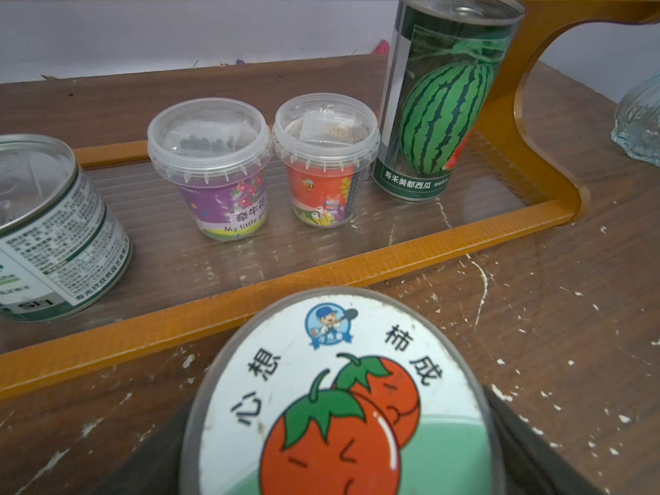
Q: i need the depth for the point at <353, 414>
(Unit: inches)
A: About 2.8 in.
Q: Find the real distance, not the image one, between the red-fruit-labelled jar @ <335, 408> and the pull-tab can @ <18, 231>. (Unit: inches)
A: About 6.0 in.
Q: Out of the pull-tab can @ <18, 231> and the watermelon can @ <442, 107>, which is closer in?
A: The pull-tab can.
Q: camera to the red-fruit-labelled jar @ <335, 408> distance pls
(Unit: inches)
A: About 2.8 in.
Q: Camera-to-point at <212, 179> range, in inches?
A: About 6.0 in.
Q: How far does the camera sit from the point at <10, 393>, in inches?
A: About 5.4 in.
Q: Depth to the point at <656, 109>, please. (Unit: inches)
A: About 12.2 in.
